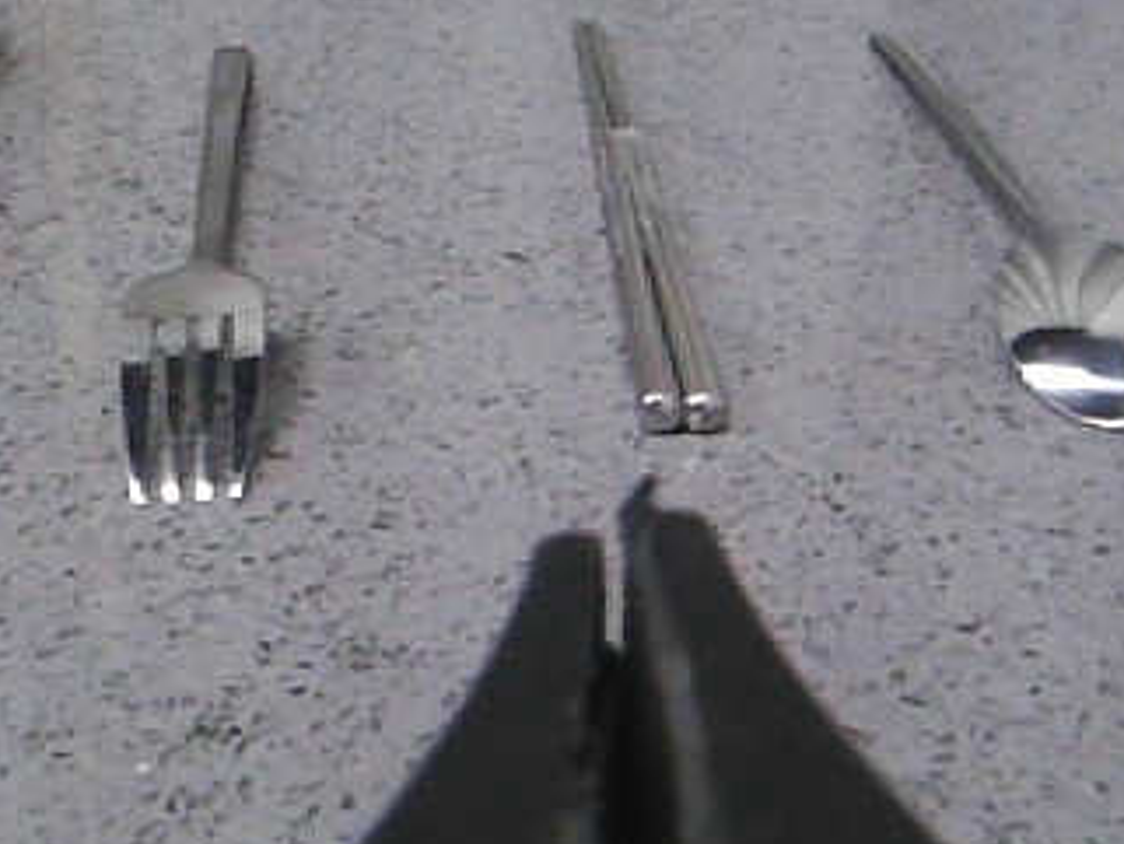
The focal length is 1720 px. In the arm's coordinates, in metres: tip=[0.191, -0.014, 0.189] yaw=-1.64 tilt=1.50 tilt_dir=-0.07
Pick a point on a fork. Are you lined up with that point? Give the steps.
Fork: pixel (208, 288)
Going straight down, the gripper lands: below the picture
Gap right in the picture ≈ -0.072 m
Gap up in the picture ≈ 0.177 m
Picture right, in the arm's axes = (cos(yaw), sin(yaw)) = (cos(-1.64), sin(-1.64)) = (-0.069, -0.998)
Picture up, in the arm's axes = (-sin(yaw), cos(yaw)) = (0.998, -0.069)
Move = gap right × picture right + gap up × picture up = -0.072 × (-0.069, -0.998) + 0.177 × (0.998, -0.069) = (0.182, 0.060) m
Target = tip + move = (0.191, -0.014) + (0.182, 0.060) = (0.373, 0.046) m
Length of the move = √(0.182² + 0.060²) = 0.192 m
Lined up (within 0.02 m)? 0.192 ≥ 0.02, so no
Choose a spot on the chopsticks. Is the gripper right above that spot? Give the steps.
Chopsticks: pixel (646, 232)
Going straight down, the gripper lands: below the picture
Gap right in the picture ≈ 0.007 m
Gap up in the picture ≈ 0.221 m
Picture right, in the arm's axes = (cos(yaw), sin(yaw)) = (cos(-1.64), sin(-1.64)) = (-0.069, -0.998)
Picture up, in the arm's axes = (-sin(yaw), cos(yaw)) = (0.998, -0.069)
Move = gap right × picture right + gap up × picture up = 0.007 × (-0.069, -0.998) + 0.221 × (0.998, -0.069) = (0.220, -0.022) m
Target = tip + move = (0.191, -0.014) + (0.220, -0.022) = (0.411, -0.036) m
Length of the move = √(0.220² + (-0.022)²) = 0.221 m
Lined up (within 0.02 m)? 0.221 ≥ 0.02, so no
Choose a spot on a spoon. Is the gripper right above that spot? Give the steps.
Spoon: pixel (1052, 253)
Going straight down, the gripper lands: below the picture
Gap right in the picture ≈ 0.086 m
Gap up in the picture ≈ 0.209 m
Picture right, in the arm's axes = (cos(yaw), sin(yaw)) = (cos(-1.64), sin(-1.64)) = (-0.069, -0.998)
Picture up, in the arm's axes = (-sin(yaw), cos(yaw)) = (0.998, -0.069)
Move = gap right × picture right + gap up × picture up = 0.086 × (-0.069, -0.998) + 0.209 × (0.998, -0.069) = (0.203, -0.100) m
Target = tip + move = (0.191, -0.014) + (0.203, -0.100) = (0.394, -0.114) m
Length of the move = √(0.203² + (-0.100)²) = 0.226 m
Lined up (within 0.02 m)? 0.226 ≥ 0.02, so no
